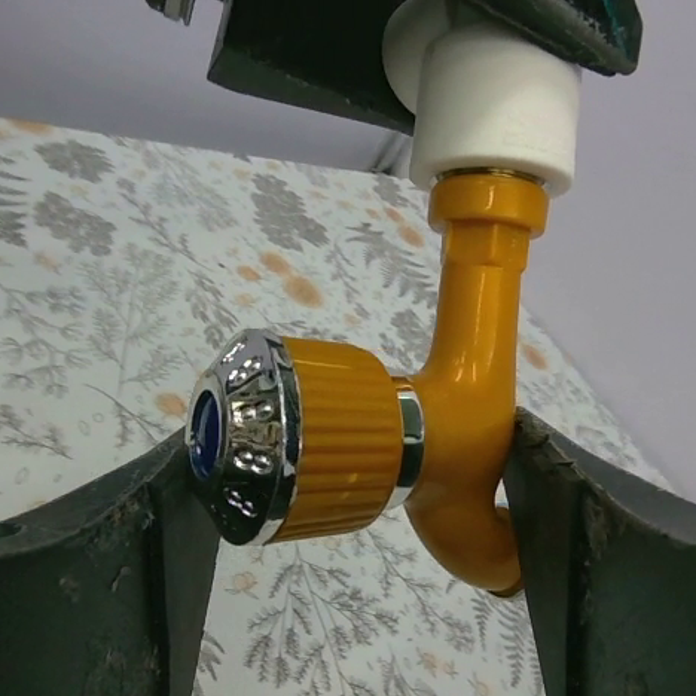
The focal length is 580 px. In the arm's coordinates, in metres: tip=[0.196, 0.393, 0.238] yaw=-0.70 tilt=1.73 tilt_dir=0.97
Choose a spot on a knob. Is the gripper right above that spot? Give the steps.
Knob: pixel (296, 433)
Where the gripper would land: (366, 421)
Gap right in the picture: about -0.026 m
Gap up in the picture: about -0.033 m
Picture right, in the arm's axes = (cos(yaw), sin(yaw)) = (cos(-0.70), sin(-0.70)) = (0.765, -0.644)
Picture up, in the arm's axes = (-sin(yaw), cos(yaw)) = (0.644, 0.765)
Move = gap right * picture right + gap up * picture up = -0.026 * (0.765, -0.644) + (-0.033) * (0.644, 0.765) = (-0.041, -0.009) m
Target = tip + move = (0.196, 0.393) + (-0.041, -0.009) = (0.155, 0.384) m
Length of the move = sqrt((-0.041)^2 + (-0.009)^2) = 0.042 m
Lined up (within 0.02 m)? 0.042 >= 0.02, so no
